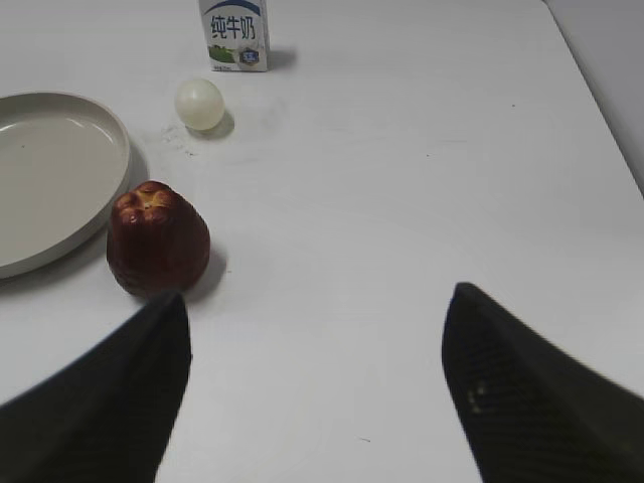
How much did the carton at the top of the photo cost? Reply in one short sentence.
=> The photo can't tell me what the carton cost.
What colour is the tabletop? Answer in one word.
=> White
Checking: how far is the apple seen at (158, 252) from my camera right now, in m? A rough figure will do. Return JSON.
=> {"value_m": 0.35}
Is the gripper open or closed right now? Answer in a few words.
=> It's open.
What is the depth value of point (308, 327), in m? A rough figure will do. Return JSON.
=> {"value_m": 0.38}
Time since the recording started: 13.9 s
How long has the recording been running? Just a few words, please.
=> 13.9 seconds
